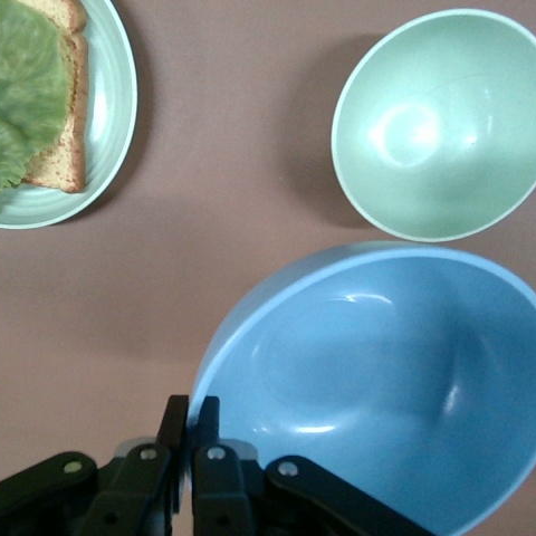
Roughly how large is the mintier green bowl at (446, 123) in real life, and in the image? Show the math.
True span ≈ 13.4 cm
Edge pixels: (371, 49), (523, 201)
Span in pixels = √((523 - 371)² + (201 - 49)²) = 215 px
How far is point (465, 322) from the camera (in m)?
0.17
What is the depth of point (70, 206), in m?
0.33
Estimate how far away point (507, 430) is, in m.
0.16
